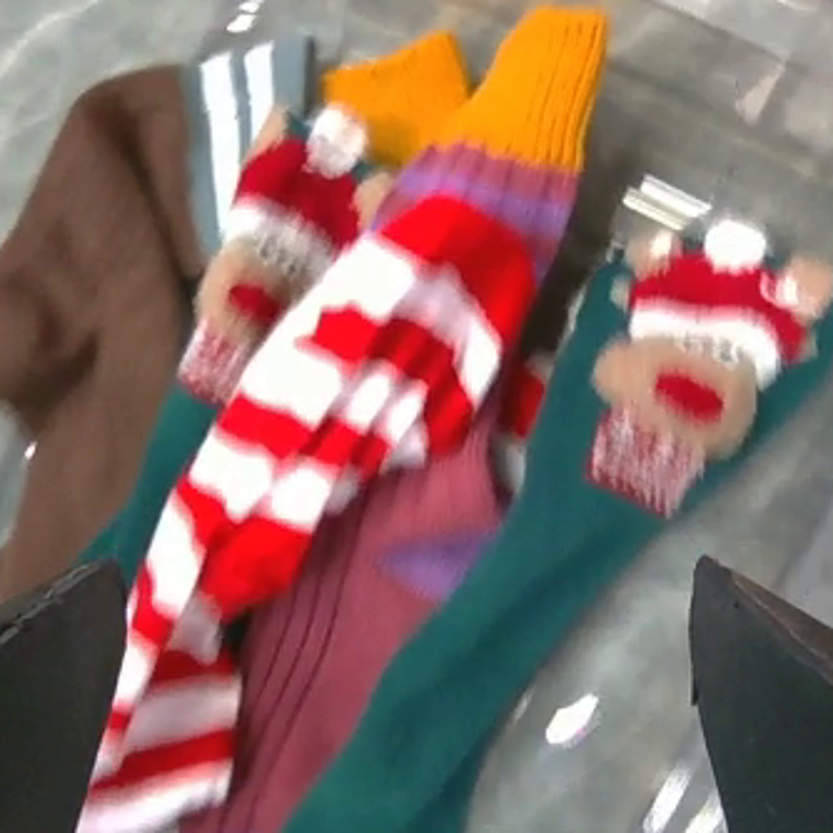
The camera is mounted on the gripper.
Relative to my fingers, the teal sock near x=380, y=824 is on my left.
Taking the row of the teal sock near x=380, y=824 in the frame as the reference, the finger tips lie above it.
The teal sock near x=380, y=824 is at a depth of 0.295 meters.
